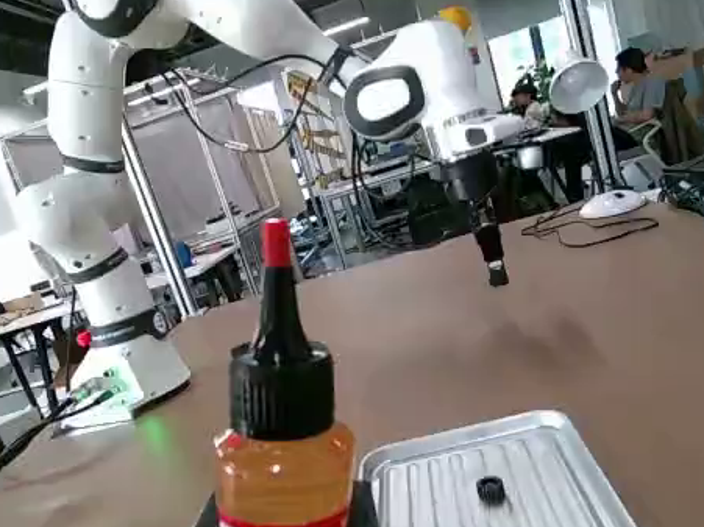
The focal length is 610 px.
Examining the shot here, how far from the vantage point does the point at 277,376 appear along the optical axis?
11.3 cm

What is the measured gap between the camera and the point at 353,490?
0.456 ft

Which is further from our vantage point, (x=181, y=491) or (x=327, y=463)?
(x=181, y=491)

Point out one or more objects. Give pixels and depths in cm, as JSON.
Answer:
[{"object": "oil bottle", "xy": [280, 512], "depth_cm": 11.1}]

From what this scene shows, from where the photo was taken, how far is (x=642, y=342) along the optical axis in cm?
68.9

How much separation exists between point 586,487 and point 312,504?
41.2 centimetres

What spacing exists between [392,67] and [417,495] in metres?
0.49

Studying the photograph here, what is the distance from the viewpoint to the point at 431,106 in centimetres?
74.0

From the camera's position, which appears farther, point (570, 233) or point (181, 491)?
point (570, 233)

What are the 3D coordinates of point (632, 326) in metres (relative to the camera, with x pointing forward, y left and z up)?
(0.735, -0.338, -0.077)

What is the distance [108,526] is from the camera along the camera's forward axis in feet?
2.05

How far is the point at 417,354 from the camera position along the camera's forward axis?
2.809ft

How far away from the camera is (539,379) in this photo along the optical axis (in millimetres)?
671

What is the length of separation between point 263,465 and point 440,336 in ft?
2.64

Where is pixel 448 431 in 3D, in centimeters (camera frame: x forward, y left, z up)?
(58.6, -9.4, -16.4)

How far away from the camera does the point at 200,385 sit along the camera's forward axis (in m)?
1.01

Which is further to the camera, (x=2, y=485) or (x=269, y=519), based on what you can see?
(x=2, y=485)

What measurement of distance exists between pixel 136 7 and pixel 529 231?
95.0 centimetres
